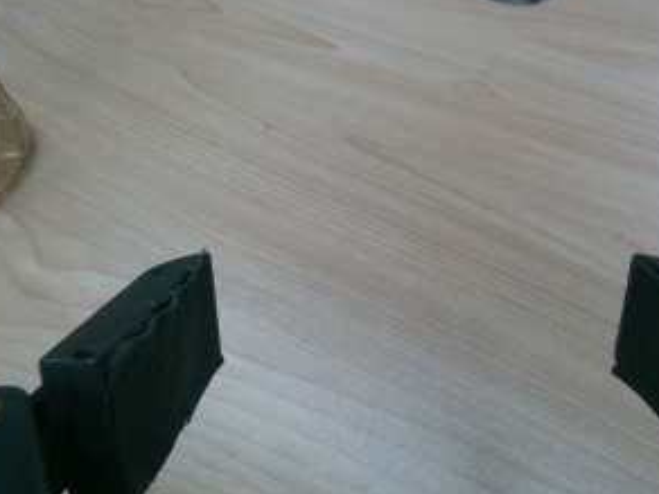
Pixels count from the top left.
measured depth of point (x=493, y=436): 146 mm.
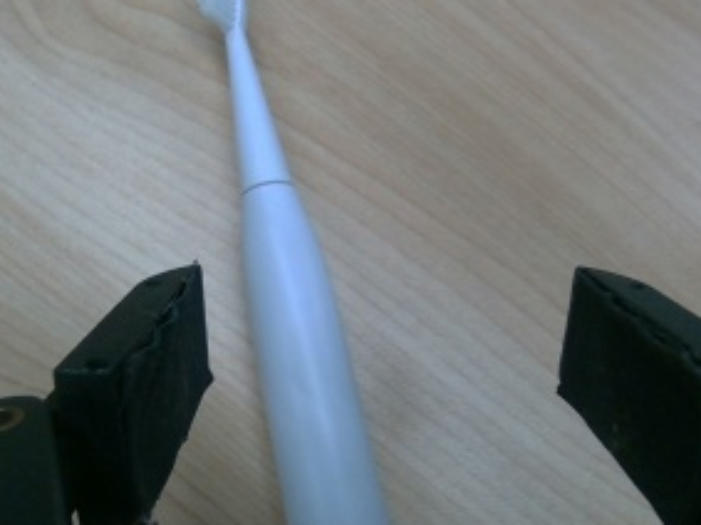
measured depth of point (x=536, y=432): 162 mm.
